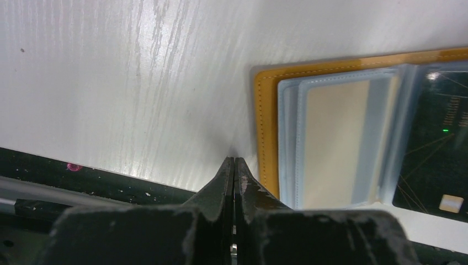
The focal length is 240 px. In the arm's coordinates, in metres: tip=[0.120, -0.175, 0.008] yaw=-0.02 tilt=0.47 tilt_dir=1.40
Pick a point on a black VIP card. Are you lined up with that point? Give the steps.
Black VIP card: at (431, 192)
Going straight down, the gripper lands at: (234, 161)
Gap right in the image ~ 0.114 m
Gap up in the image ~ -0.011 m
Image right, in the arm's axes = (cos(yaw), sin(yaw)) = (cos(-0.02), sin(-0.02)) = (1.000, -0.020)
Image up, in the arm's axes = (-sin(yaw), cos(yaw)) = (0.020, 1.000)
Move = gap right * image right + gap up * image up = 0.114 * (1.000, -0.020) + (-0.011) * (0.020, 1.000) = (0.114, -0.013) m
Goal = tip + move = (0.120, -0.175) + (0.114, -0.013) = (0.234, -0.188) m
Distance to move = sqrt(0.114**2 + (-0.013)**2) = 0.115 m
Lined up (within 0.02 m)? 0.115 >= 0.02, so no
